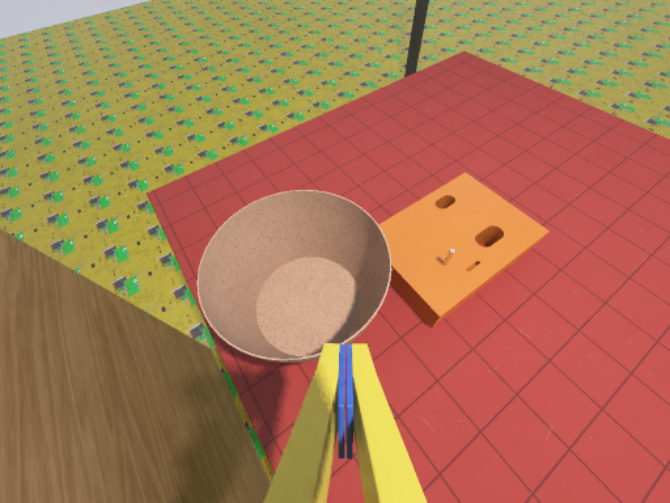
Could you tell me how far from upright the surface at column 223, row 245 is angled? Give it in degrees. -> 8°
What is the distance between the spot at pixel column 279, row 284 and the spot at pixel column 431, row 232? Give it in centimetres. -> 21.3 centimeters
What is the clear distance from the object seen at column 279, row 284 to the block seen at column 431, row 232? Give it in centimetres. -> 2.3 centimeters
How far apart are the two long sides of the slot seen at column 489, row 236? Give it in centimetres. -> 2.2 centimeters
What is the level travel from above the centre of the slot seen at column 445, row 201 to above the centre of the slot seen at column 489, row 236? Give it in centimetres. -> 7.4 centimeters
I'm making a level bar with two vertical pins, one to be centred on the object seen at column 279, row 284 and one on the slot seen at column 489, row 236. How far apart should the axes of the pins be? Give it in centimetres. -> 24.5 centimeters
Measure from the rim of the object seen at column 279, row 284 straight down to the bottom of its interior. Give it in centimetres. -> 10.7 centimeters
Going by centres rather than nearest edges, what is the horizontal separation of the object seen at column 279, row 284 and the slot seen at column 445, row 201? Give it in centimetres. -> 23.1 centimeters
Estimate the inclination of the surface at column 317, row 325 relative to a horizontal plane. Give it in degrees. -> 0°
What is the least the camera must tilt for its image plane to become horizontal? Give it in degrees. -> 33°
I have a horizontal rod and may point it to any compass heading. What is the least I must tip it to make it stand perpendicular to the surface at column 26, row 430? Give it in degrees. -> 0°
